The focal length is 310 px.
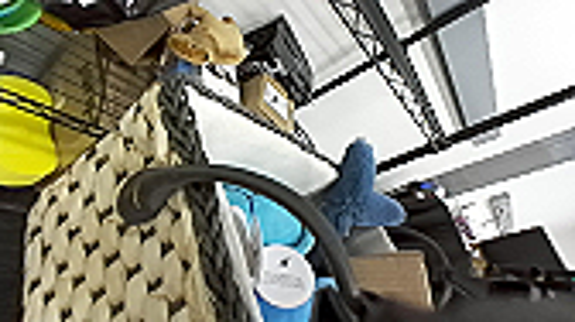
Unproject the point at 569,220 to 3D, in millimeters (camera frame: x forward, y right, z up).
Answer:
(3338, 3140, -564)

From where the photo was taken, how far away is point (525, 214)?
2871 millimetres

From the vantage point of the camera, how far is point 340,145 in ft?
4.774

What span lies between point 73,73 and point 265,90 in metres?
0.417

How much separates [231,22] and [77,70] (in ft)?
1.134

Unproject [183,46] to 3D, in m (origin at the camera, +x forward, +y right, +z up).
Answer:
(0.574, -0.189, 0.232)

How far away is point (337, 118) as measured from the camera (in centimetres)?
125.7

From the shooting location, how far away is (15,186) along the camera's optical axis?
704mm

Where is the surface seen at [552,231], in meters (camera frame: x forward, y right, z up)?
(3.528, 3.120, -0.715)

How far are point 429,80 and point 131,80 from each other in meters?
0.957

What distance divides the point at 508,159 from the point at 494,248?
0.574 metres

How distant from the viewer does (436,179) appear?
193.5 cm

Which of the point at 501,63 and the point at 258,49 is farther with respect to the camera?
the point at 501,63

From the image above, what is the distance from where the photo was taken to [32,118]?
0.660m

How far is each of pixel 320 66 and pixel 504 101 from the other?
0.811m

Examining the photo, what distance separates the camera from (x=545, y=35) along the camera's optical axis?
0.947 m

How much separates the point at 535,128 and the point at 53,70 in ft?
6.255

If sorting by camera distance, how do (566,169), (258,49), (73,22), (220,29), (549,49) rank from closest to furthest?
(73,22) → (220,29) → (258,49) → (549,49) → (566,169)

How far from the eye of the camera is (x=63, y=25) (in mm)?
484

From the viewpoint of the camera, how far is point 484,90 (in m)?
1.108

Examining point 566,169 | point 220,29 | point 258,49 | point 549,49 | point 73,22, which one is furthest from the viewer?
point 566,169

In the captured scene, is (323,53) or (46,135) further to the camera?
(323,53)

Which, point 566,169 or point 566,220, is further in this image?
point 566,220
